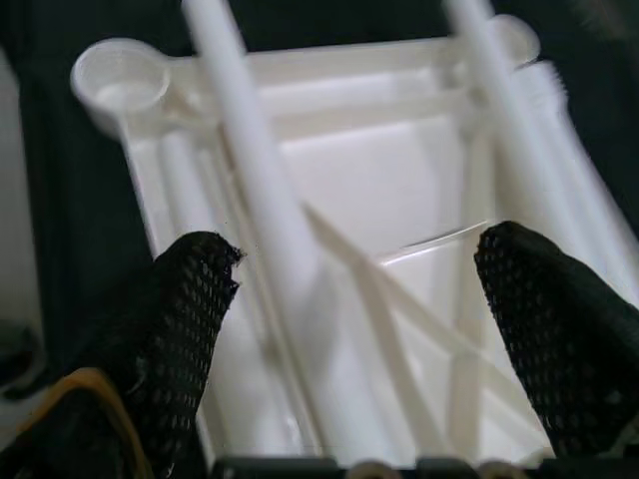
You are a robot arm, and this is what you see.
[request] Distance, the spot at (x=375, y=97) to the spot at (x=580, y=363)? (Unit: mm) Digits only.
[reply] 236
[request] Distance, the spot at (x=168, y=249) to the spot at (x=398, y=415)? (Unit: mm) Digits only.
[reply] 167
[request] Distance, the spot at (x=260, y=305) to the spot at (x=608, y=324)? (Unit: mm) Digits only.
[reply] 162
[request] By what amount is the spot at (x=398, y=415) deeper than the spot at (x=168, y=249)? (Unit: mm) Digits only.
[reply] 120
[request] depth from camera for the spot at (x=580, y=363)
(Unit: mm) Digits only.
[reply] 64
[request] Would you say the spot at (x=608, y=324) sits under 100 mm away from the camera?
[reply] yes
[request] distance camera the spot at (x=414, y=371)
(Unit: mm) Digits only.
[reply] 214
[request] How much distance separates the camera from the spot at (x=260, y=305)? (Unit: mm) Digits only.
[reply] 204
